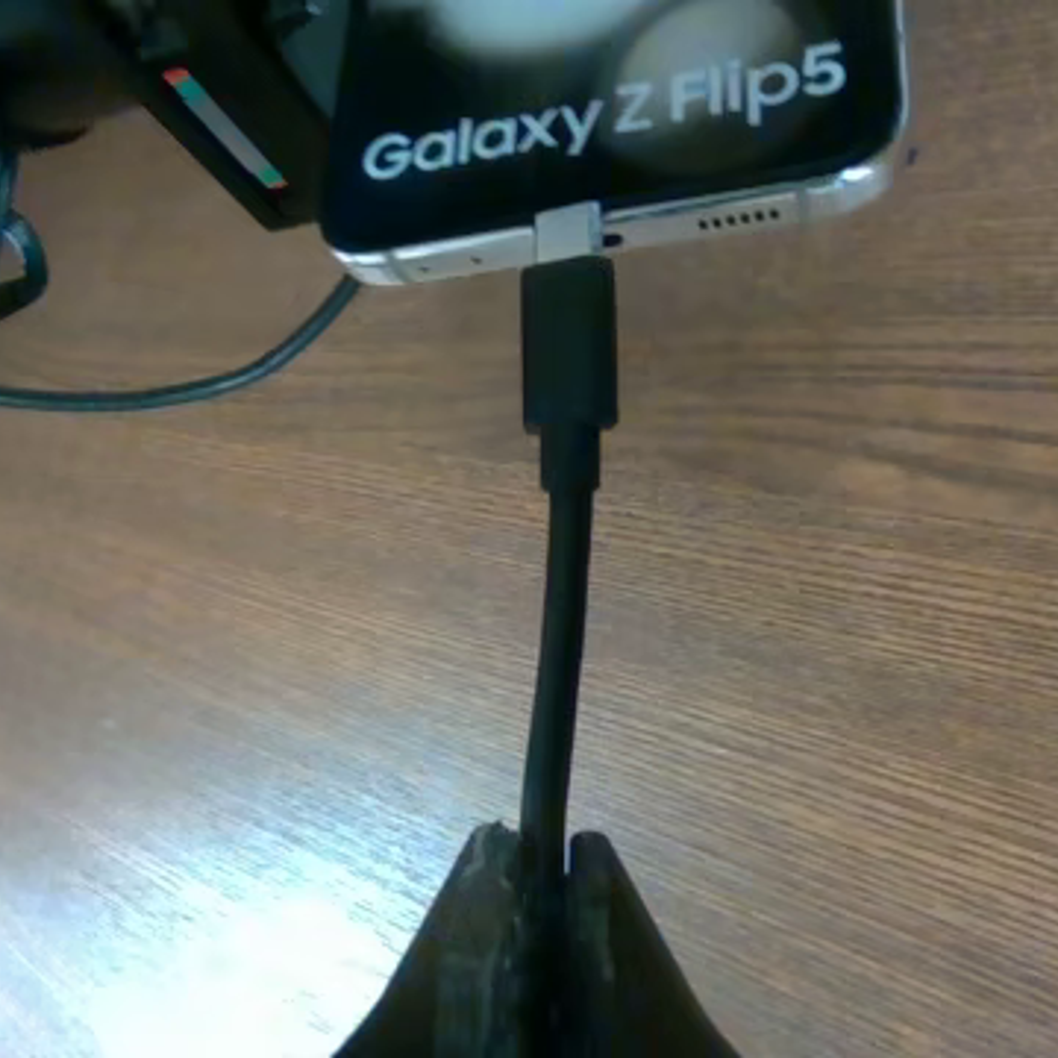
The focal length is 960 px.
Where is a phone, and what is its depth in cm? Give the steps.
Pixel: (686, 113)
Endpoints: (330, 142), (897, 142)
Size in the image = 897 − 330 = 567 px
Real size ≈ 6.7 cm
Depth = focal length × real size ÷ size in the image = 960 × 6.7 ÷ 567 = 11.3 cm
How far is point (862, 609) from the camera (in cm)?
21.8
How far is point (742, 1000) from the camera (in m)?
0.220
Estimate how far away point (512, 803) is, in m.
0.265
